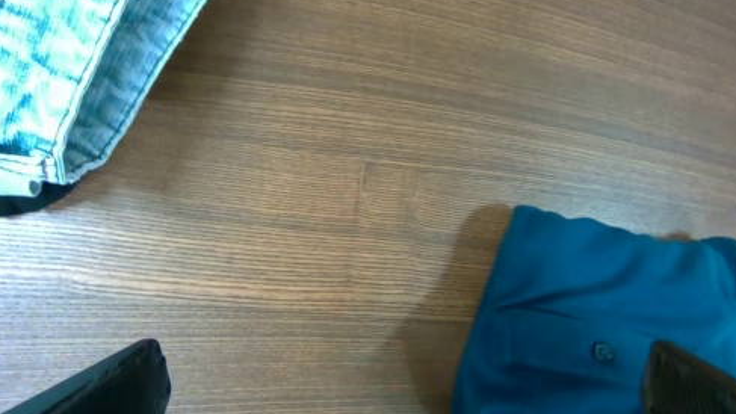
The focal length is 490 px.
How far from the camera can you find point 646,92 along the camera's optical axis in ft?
1.302

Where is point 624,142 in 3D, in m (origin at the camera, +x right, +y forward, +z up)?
(0.214, 0.389, 0.053)

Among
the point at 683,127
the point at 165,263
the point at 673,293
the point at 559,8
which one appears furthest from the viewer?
the point at 683,127

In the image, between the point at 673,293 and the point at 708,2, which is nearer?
the point at 673,293

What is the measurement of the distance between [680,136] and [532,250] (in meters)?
0.195

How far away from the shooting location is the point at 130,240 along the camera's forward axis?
0.977ft

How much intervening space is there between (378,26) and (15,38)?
0.211m

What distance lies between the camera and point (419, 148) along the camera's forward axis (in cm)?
34.4

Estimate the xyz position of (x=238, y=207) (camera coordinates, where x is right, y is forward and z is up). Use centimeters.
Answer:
(-8.0, 31.3, 0.0)

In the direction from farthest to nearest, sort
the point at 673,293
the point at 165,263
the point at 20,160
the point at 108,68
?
the point at 673,293 → the point at 165,263 → the point at 108,68 → the point at 20,160

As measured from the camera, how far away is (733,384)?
0.069 metres

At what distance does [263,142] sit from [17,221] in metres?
0.139

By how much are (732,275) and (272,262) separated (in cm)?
34.3

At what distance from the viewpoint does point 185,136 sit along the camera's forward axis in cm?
30.7

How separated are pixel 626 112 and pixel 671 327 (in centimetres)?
17.4

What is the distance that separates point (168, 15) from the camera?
0.775 ft

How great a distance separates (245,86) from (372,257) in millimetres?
138

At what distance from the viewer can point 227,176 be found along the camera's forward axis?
0.312 metres

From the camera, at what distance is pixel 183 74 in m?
0.308

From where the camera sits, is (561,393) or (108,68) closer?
(108,68)

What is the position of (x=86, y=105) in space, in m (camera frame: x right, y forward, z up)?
(-0.124, 0.226, 0.045)

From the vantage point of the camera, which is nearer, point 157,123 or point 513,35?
point 157,123

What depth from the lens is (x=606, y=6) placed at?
0.389 meters
